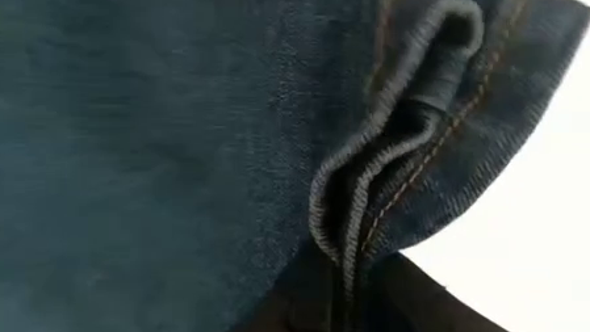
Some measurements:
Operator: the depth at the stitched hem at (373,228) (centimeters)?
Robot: around 9.6 cm
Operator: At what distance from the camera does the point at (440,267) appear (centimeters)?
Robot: around 14.1 cm
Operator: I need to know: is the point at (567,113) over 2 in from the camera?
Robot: yes
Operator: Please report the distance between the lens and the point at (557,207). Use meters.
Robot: around 0.135 m
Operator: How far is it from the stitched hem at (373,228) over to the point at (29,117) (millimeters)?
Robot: around 111 mm
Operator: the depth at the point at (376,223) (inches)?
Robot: around 3.8 in
